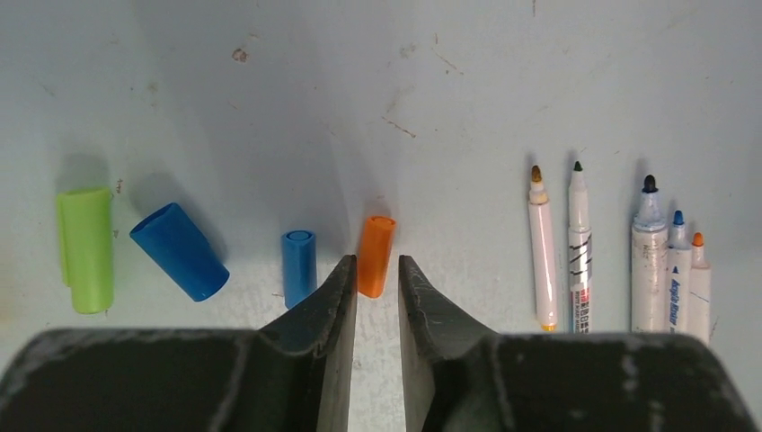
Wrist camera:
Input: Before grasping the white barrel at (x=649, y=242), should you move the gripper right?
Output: Yep.
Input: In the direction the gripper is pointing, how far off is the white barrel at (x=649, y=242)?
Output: 2.7 cm.
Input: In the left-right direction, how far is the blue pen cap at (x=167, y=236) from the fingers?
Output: 6.6 cm to the left.
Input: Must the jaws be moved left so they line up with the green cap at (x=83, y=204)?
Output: Yep.
